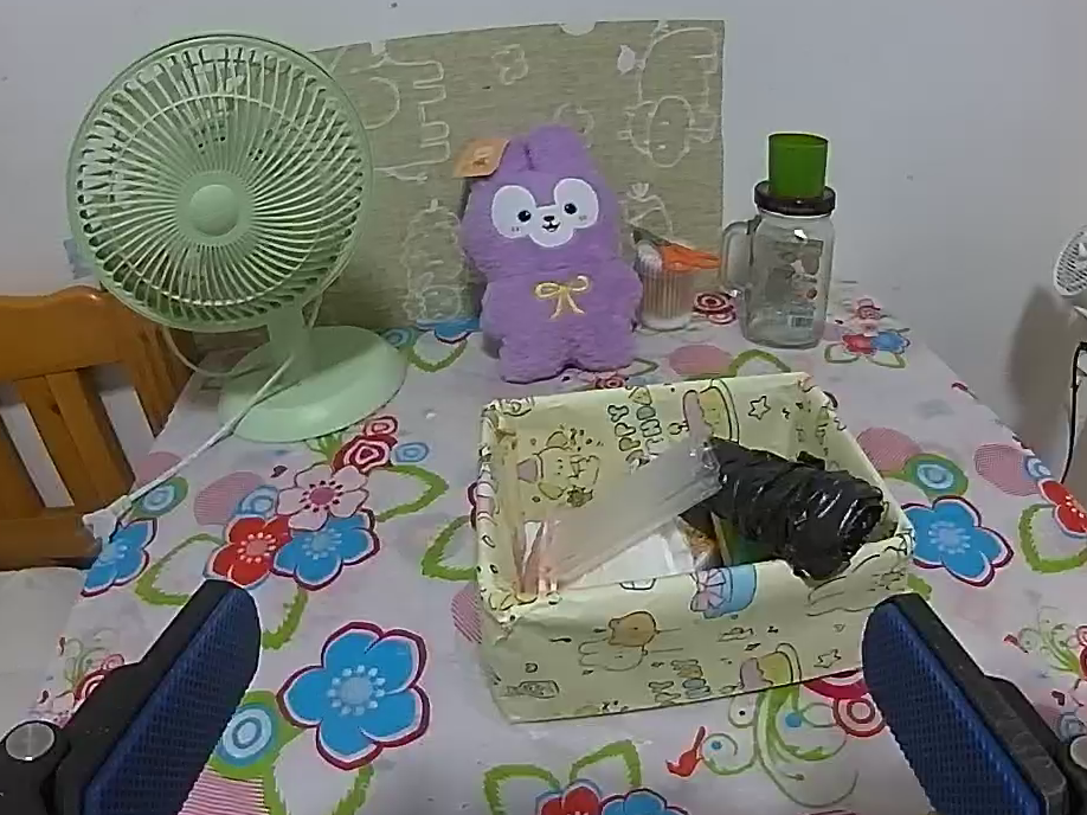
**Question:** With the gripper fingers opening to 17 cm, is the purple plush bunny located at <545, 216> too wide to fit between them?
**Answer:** No.

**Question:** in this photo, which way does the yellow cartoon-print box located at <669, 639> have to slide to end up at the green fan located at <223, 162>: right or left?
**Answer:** Left.

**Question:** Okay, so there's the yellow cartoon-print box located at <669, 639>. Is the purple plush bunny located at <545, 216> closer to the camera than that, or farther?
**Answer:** Farther.

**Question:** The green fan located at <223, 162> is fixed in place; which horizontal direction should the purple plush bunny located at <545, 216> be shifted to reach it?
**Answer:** Left.

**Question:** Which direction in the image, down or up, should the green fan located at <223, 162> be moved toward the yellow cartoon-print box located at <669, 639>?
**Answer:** Down.

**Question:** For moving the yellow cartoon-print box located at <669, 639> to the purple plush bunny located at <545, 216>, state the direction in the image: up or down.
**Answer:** Up.

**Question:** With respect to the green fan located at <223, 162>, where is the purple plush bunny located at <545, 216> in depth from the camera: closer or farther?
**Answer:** Farther.

